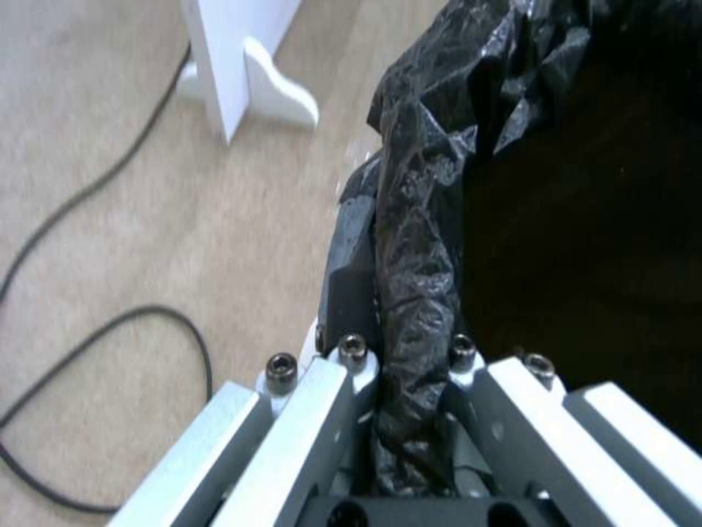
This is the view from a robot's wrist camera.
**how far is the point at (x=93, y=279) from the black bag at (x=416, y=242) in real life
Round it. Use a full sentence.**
The distance separating the black bag at (x=416, y=242) and the point at (x=93, y=279) is roughly 59 cm.

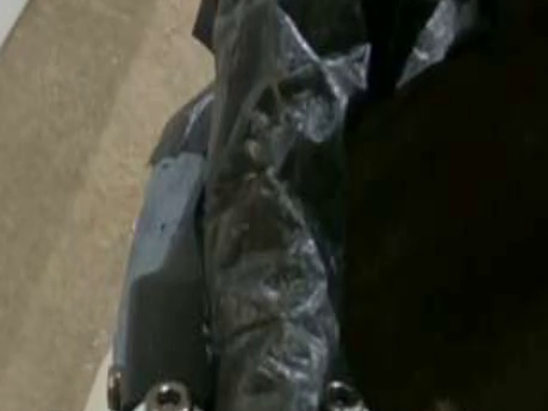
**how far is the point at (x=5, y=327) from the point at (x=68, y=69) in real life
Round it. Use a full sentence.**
The distance separating the point at (x=68, y=69) and the point at (x=5, y=327) is roughly 26 cm.

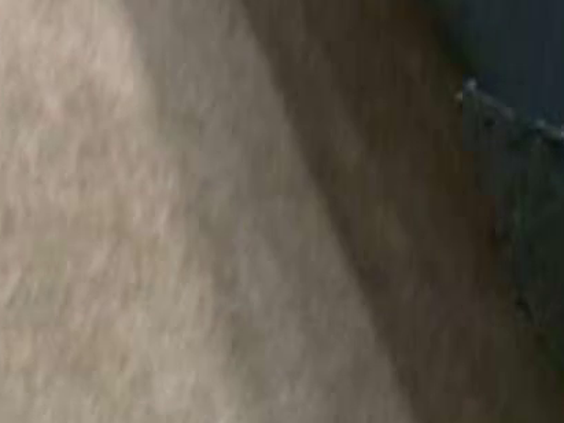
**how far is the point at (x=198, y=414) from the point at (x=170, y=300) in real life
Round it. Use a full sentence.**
The distance separating the point at (x=170, y=300) and the point at (x=198, y=414) is roughly 5 cm.

